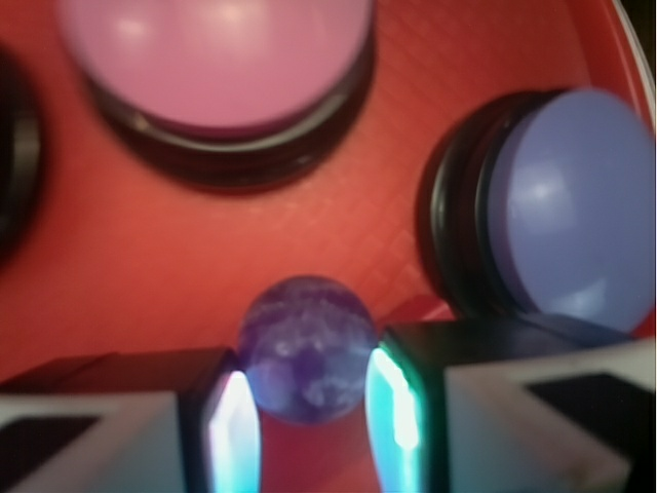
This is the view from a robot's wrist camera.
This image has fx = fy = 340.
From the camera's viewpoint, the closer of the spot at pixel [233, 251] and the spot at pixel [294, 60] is the spot at pixel [294, 60].
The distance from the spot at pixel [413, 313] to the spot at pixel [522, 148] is 54 mm.
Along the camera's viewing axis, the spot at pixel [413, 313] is 101 mm out.
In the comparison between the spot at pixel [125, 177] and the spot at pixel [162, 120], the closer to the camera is the spot at pixel [162, 120].
